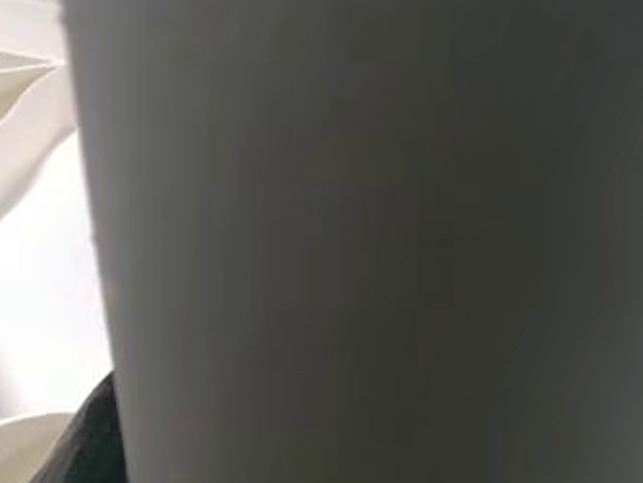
Tell me if the spot at pixel [562, 300] is nearer to the camera than 0.1 m. Write 1 for yes and 0 for no.
1

If I'm looking through this camera, how far away is the spot at pixel [541, 186]? Reply in plain English.
From the lens, the spot at pixel [541, 186] is about 0.042 m away.

Camera distance of the spot at pixel [636, 6]? Reply in plain English.
Seen from the camera, the spot at pixel [636, 6] lies at a depth of 0.039 m.

Say the depth of the spot at pixel [365, 242]. Reply in plain English.
Looking through the camera, the spot at pixel [365, 242] is about 0.043 m away.

